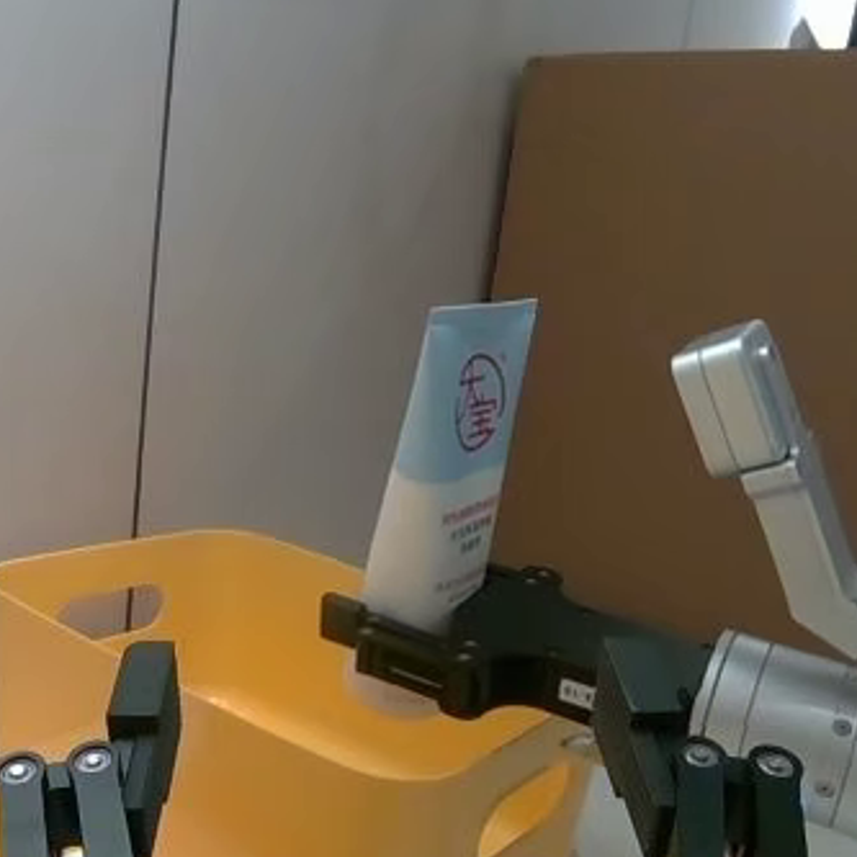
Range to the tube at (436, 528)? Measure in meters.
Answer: Roughly 0.391m from the viewpoint.
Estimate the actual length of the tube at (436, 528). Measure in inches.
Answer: It's 5.0in long.
